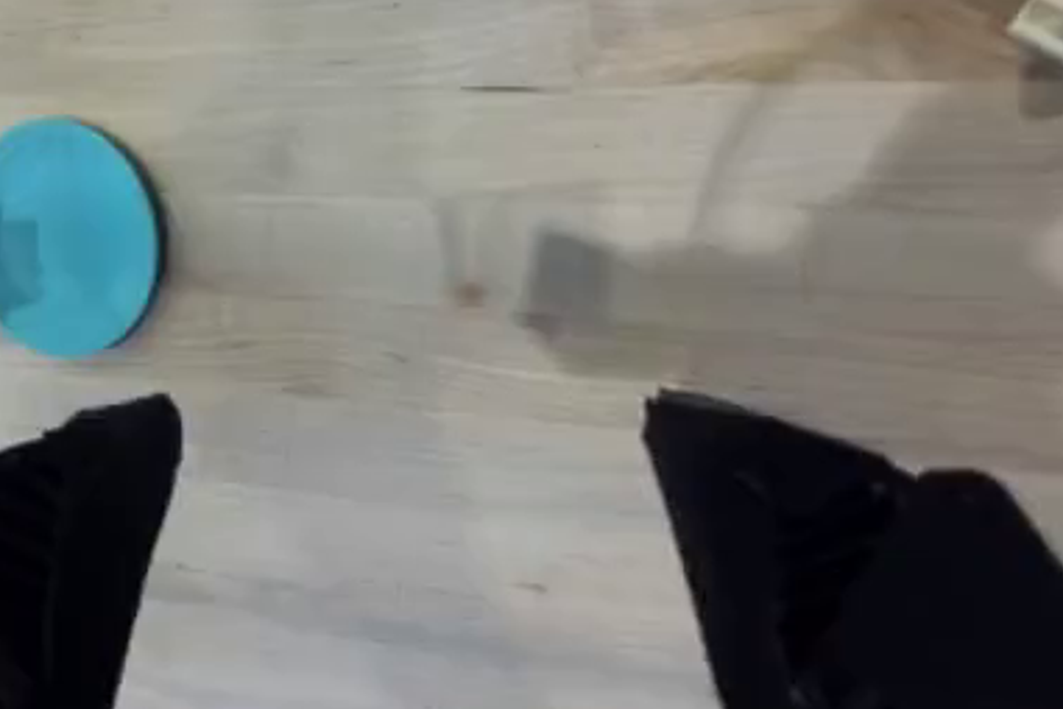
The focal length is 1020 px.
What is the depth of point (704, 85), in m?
0.384
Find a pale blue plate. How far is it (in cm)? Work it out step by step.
Location: (62, 233)
Edges: (25, 127), (99, 350)
Size in pixels = √((99 − 25)² + (350 − 127)²) = 235 px
True size ≈ 11.3 cm
Distance = focal length × true size ÷ size in pixels = 1020 × 11.3 ÷ 235 = 49.0 cm
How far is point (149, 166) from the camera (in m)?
0.477
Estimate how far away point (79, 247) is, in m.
0.492
